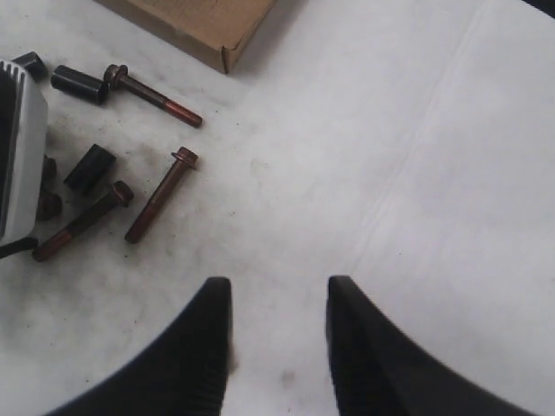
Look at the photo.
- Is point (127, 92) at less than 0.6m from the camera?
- yes
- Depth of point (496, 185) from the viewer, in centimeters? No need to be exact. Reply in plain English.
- The z-distance from the camera to point (496, 185) is 33cm.
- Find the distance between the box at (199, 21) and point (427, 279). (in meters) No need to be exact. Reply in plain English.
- The estimated distance from point (427, 279) to the box at (199, 21) is 0.26m.
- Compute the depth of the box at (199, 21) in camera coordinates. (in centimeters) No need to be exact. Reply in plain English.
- The z-distance from the camera to the box at (199, 21) is 33cm.
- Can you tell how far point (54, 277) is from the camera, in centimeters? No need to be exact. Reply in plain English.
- From the lens, point (54, 277) is about 30cm away.
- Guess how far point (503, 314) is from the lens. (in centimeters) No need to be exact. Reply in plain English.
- The z-distance from the camera to point (503, 314) is 32cm.
